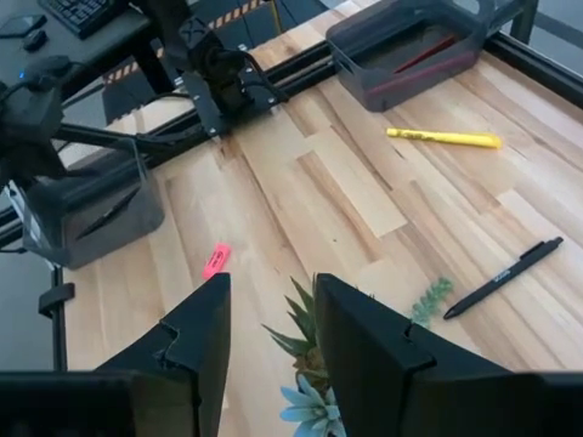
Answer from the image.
1. you're the gripper. is the pink eraser less than 210 millimeters from your fingertips? Write 1 for yes and 0 for no.
0
2. Where's the slim black pen at pixel <538, 253> relative to the claw, left or right?
right
3. Tell me the along-axis distance from the gripper's tips to the slim black pen at pixel <538, 253>. Measure in mm. Number only.
267
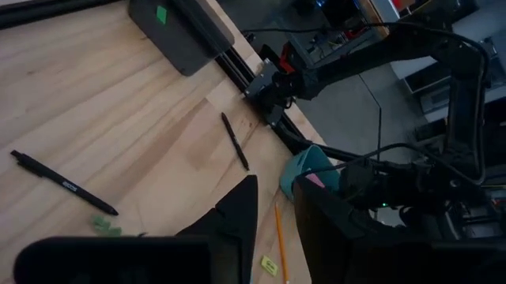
4. you're the gripper. is the black pen at pixel <27, 162> less than 700 millimeters from your fingertips? Write 1 for yes and 0 for no.
1
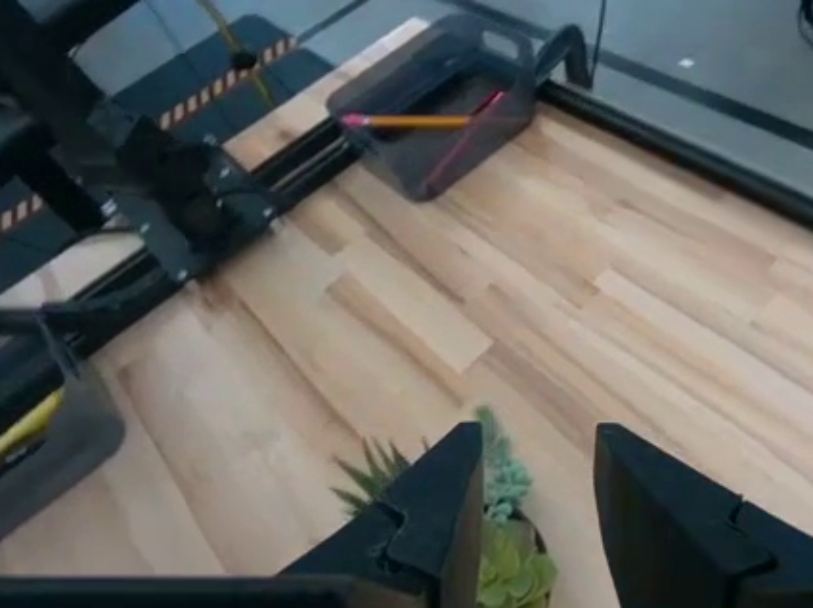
5. you're the gripper. is the small potted succulent less than 100 millimeters from your fingertips? Write 1 for yes and 0 for no.
0
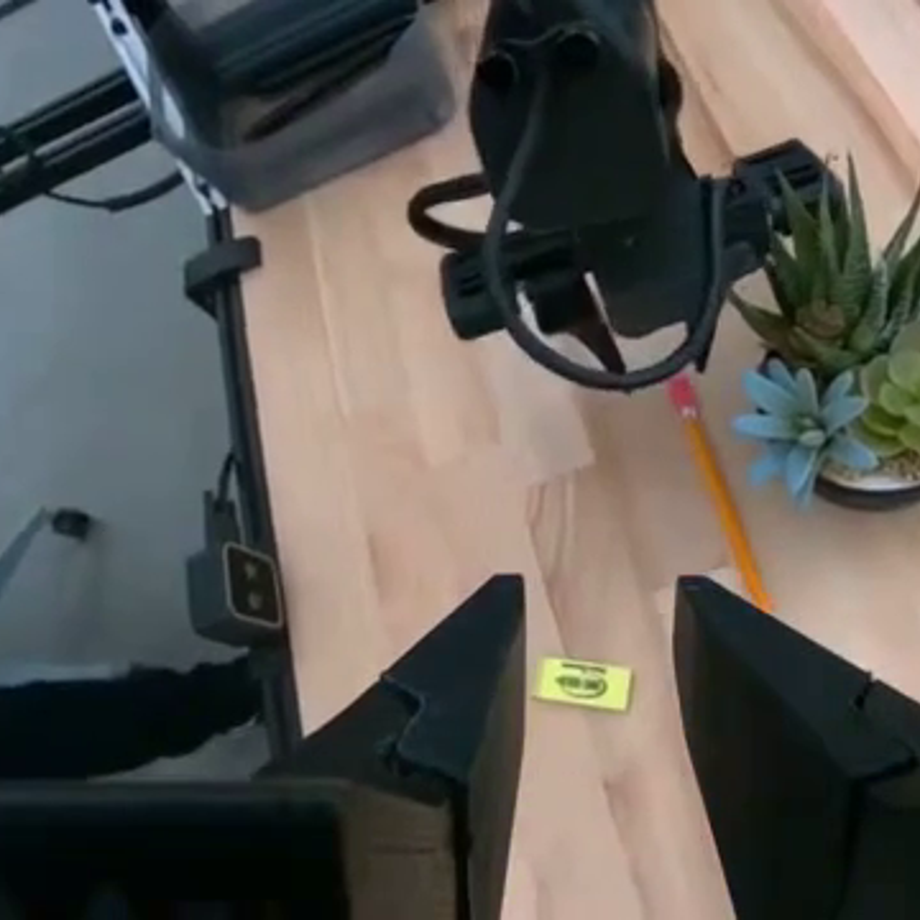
6. you're the gripper. is the small potted succulent at pixel <880, 318> less than 400 millimeters from your fingertips? Write 1 for yes and 0 for no.
1
